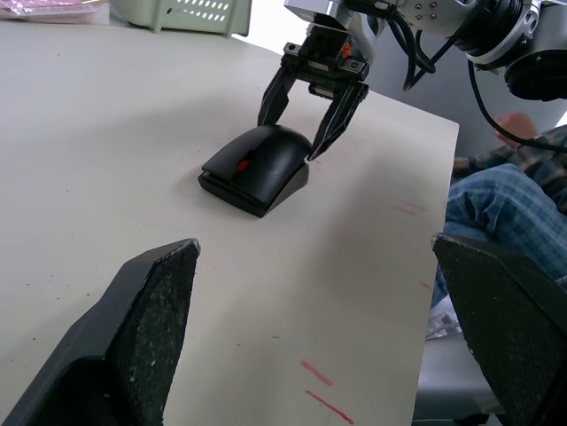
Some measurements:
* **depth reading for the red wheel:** 25 centimetres
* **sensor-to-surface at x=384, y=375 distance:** 16 centimetres
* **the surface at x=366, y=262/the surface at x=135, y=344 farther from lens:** the surface at x=366, y=262
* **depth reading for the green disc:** green disc not found
